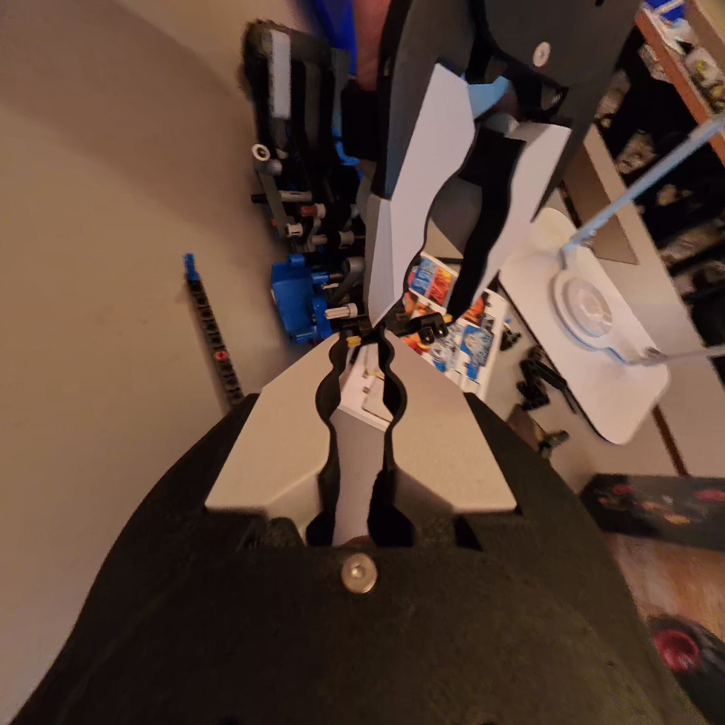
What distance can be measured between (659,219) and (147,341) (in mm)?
2287

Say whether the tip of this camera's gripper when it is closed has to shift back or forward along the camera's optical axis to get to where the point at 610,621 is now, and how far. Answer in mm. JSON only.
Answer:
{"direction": "back", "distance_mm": 105}

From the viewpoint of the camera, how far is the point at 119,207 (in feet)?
0.554

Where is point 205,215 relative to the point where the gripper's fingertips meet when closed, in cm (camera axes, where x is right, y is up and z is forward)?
(-9.7, 7.6, 3.5)

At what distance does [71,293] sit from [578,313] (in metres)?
0.373

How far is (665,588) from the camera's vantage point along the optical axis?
163 millimetres

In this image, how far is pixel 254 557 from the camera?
0.051m

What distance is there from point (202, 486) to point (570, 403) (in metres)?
0.285

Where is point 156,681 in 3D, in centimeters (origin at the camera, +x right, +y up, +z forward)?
(-2.6, -4.1, 3.9)

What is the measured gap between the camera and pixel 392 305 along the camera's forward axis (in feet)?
0.476

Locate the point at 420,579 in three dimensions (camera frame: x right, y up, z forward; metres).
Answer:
(0.009, -0.035, 0.049)

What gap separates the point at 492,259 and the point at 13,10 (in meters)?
0.314

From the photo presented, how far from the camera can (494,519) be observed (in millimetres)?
62

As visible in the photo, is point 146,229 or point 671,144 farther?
point 671,144

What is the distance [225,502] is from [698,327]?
1468 mm

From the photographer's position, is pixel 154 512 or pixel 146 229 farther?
pixel 146 229

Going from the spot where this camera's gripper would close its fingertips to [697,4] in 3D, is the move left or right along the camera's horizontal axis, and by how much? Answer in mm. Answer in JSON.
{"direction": "right", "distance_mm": 191}

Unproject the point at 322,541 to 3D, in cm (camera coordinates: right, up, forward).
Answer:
(-2.0, -9.1, 15.5)

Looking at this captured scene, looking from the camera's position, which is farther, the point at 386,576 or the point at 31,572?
the point at 31,572

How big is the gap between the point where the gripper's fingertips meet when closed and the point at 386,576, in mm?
114

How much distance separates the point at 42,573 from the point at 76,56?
0.282m

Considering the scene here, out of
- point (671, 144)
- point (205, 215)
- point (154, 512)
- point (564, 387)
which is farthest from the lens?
point (671, 144)

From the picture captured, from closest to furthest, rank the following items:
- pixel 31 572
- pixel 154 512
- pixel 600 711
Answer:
pixel 600 711, pixel 154 512, pixel 31 572

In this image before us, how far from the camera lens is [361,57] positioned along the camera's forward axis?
0.388ft

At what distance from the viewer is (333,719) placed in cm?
3.6

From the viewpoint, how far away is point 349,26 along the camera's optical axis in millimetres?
245

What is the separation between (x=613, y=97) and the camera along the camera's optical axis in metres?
1.905
